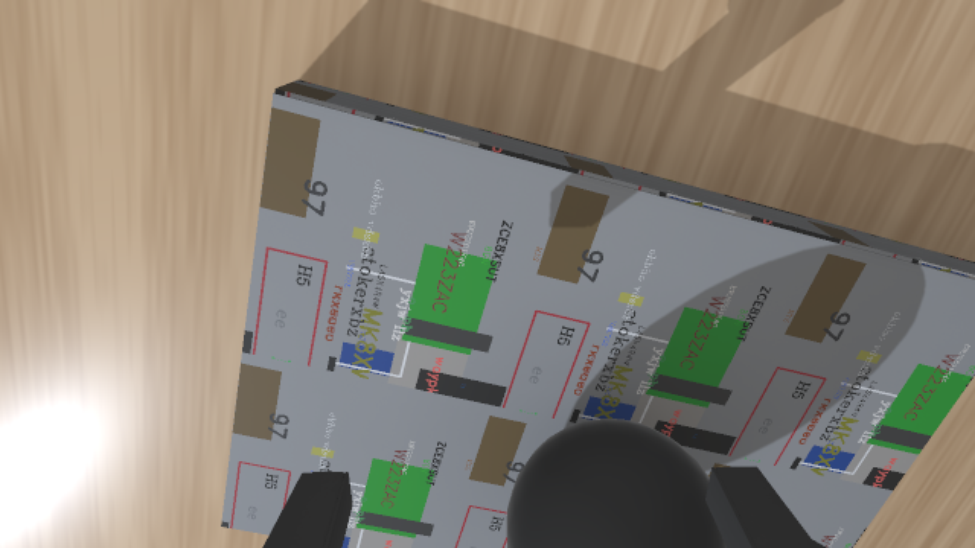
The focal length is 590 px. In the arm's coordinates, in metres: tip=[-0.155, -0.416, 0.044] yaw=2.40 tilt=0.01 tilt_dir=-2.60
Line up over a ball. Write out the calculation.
Ball: pixel (611, 492)
Going straight down, the gripper lands at: (516, 368)
Offset right in the picture ≈ 0.019 m
Offset up in the picture ≈ -0.007 m
Picture right, in the arm's axes = (cos(yaw), sin(yaw)) = (cos(2.40), sin(2.40)) = (-0.737, 0.675)
Picture up, in the arm's axes = (-sin(yaw), cos(yaw)) = (-0.675, -0.737)
Move = offset right × picture right + offset up × picture up = 0.019 × (-0.737, 0.675) + (-0.007) × (-0.675, -0.737) = (-0.009, 0.018) m
New position = tip + move = (-0.155, -0.416) + (-0.009, 0.018) = (-0.164, -0.398) m
Length of the move = √((-0.009)² + 0.018²) = 0.02012 m
Lined up already (within 0.02 m)? 0.02012 ≥ 0.02, so no
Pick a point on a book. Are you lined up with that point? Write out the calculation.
Book: pixel (558, 318)
Going straight down, the gripper lands at: (516, 368)
Offset right in the picture ≈ 0.011 m
Offset up in the picture ≈ 0.017 m
Picture right, in the arm's axes = (cos(yaw), sin(yaw)) = (cos(2.40), sin(2.40)) = (-0.737, 0.675)
Picture up, in the arm's axes = (-sin(yaw), cos(yaw)) = (-0.675, -0.737)
Move = offset right × picture right + offset up × picture up = 0.011 × (-0.737, 0.675) + 0.017 × (-0.675, -0.737) = (-0.020, -0.005) m
New position = tip + move = (-0.155, -0.416) + (-0.020, -0.005) = (-0.175, -0.421) m
Length of the move = √((-0.020)² + (-0.005)²) = 0.021 m
Lined up (within 0.02 m)? 0.021 ≥ 0.02, so no
